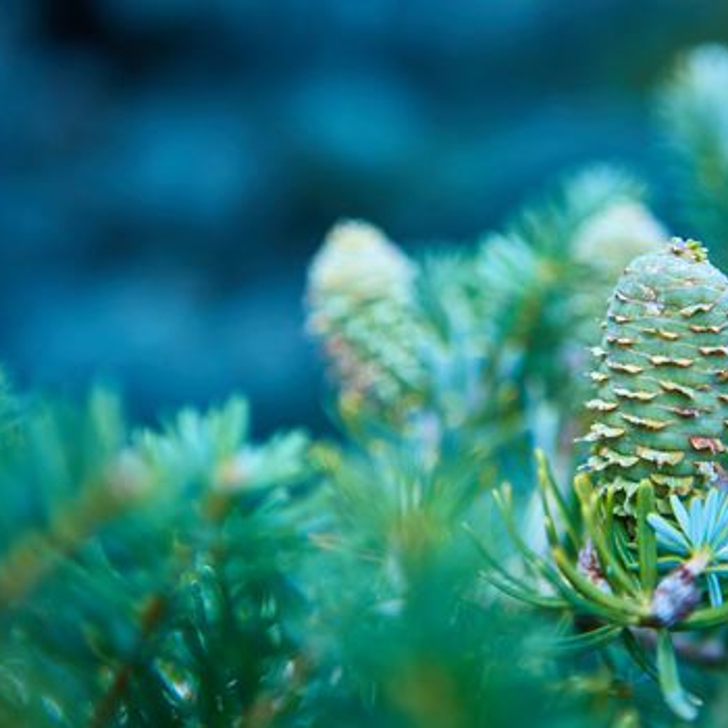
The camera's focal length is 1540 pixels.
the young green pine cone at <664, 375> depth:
29 cm
